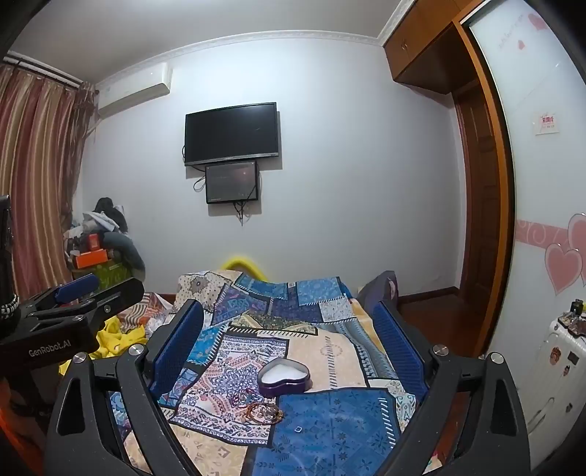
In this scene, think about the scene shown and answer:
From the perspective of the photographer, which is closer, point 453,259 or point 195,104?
point 195,104

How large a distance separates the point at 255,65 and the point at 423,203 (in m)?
1.86

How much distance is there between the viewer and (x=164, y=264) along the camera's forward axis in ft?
5.72

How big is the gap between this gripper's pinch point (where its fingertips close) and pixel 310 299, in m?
0.85

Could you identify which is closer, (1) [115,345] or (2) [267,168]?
(1) [115,345]

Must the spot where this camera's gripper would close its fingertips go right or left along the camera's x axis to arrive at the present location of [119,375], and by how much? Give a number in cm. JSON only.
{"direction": "left", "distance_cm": 6.7}

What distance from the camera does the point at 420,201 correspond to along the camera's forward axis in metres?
1.67

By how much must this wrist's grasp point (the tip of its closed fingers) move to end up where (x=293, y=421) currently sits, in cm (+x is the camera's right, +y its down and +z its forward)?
(1.2, 25.5, 15.3)

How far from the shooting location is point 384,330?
11.0 centimetres

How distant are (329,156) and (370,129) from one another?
0.45m

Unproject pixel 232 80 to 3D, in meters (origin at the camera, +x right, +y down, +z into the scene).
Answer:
(-0.444, -1.350, 1.493)

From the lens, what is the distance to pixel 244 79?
1.50m

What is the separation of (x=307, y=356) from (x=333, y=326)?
0.939 ft

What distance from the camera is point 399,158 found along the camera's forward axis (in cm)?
161.1

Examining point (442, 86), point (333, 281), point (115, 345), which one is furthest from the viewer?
point (442, 86)

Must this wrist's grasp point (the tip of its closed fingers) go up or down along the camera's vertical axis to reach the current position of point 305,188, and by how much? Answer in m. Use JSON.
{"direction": "up", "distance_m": 0.436}

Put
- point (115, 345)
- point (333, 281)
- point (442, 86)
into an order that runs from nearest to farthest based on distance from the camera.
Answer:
point (115, 345), point (333, 281), point (442, 86)

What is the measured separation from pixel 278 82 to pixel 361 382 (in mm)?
1946

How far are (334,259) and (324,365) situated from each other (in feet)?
4.43

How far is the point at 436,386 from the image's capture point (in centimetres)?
5.7

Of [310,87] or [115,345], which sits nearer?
[115,345]

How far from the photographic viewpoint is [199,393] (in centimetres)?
32.0

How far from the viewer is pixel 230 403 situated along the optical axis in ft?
1.06

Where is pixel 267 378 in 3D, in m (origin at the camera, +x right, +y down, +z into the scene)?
(-0.034, 0.266, 0.384)

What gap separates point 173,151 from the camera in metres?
1.59

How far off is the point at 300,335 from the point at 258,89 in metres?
1.77

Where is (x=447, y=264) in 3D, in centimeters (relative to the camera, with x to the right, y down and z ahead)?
(157.1, 21.2, 177.8)
